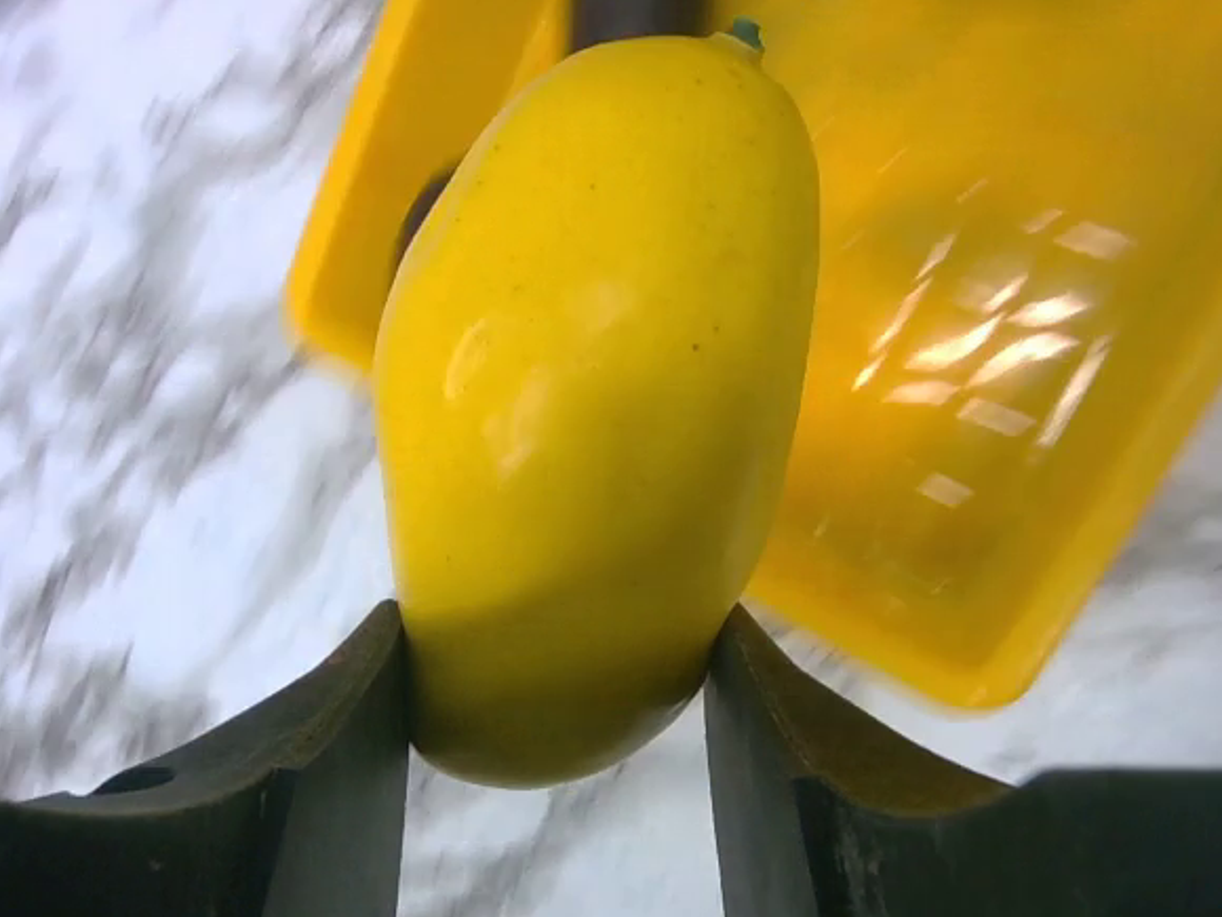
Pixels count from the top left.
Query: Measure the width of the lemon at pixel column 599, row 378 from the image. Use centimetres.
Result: 5.8 cm
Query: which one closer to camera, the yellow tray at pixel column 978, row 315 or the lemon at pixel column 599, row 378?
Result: the lemon
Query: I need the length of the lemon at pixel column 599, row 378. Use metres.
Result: 0.108 m
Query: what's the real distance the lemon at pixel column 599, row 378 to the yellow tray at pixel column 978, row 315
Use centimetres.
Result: 19.8 cm
